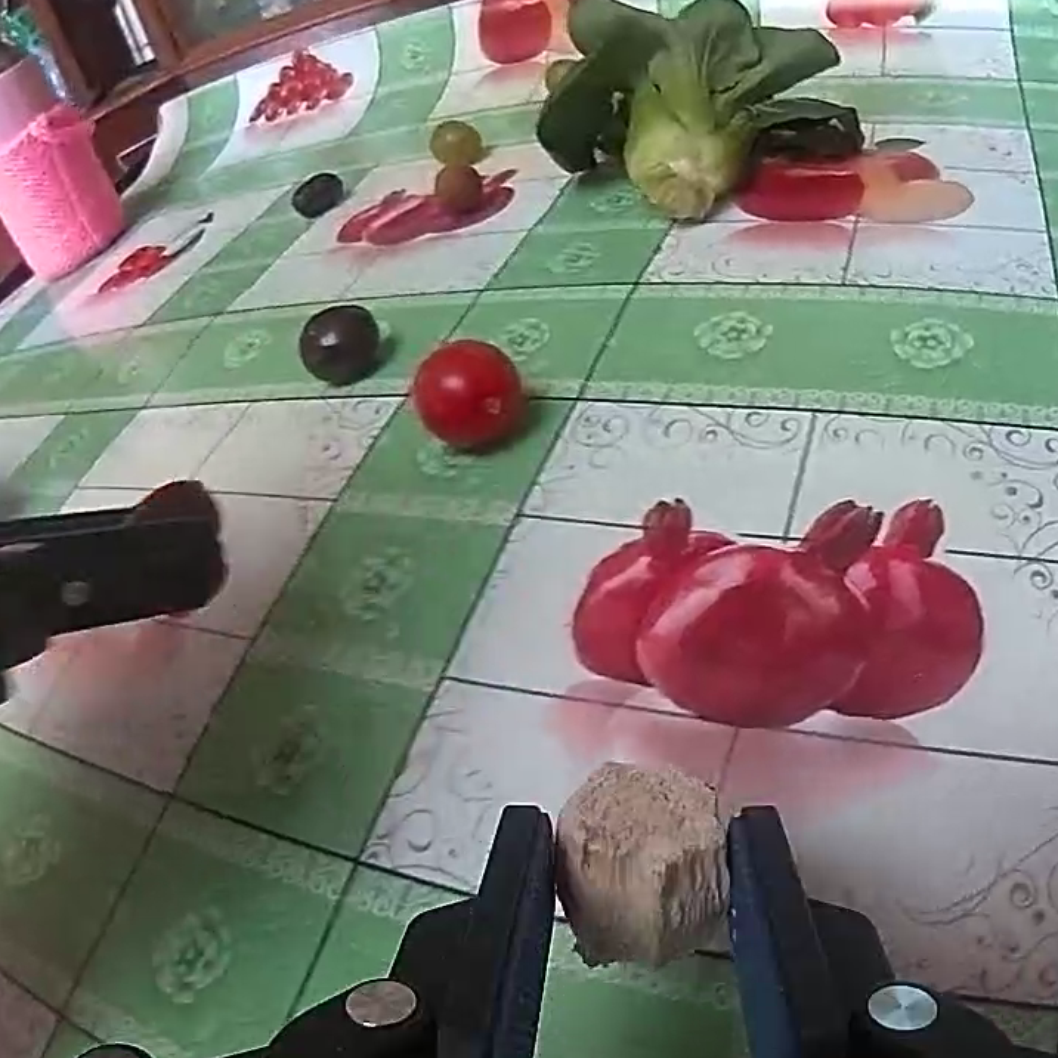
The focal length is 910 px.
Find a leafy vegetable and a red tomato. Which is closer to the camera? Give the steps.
Leafy vegetable: at (680, 95), depth ~ 29.9 cm
Red tomato: at (467, 387), depth ~ 22.9 cm
Depths: 22.9 < 29.9
Answer: red tomato
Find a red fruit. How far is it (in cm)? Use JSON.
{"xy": [622, 588], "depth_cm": 20.4}
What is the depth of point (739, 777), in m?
0.167
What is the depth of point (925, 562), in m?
0.190
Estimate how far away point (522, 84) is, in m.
0.459
